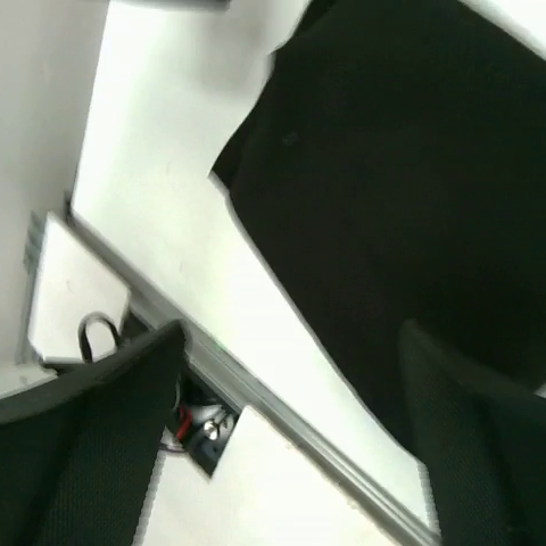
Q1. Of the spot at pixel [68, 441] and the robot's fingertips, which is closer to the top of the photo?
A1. The robot's fingertips are closer to the top edge than the spot at pixel [68, 441].

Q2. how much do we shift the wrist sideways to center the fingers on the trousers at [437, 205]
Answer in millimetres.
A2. Measured left/right from the fingertips, the trousers at [437, 205] sits 93 mm to the right.

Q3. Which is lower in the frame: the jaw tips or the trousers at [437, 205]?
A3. The jaw tips are lower in the frame.

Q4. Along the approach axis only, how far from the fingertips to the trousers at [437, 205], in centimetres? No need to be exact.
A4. Looking down the gripper's axis, the fingertips are behind the trousers at [437, 205] by 16 cm.

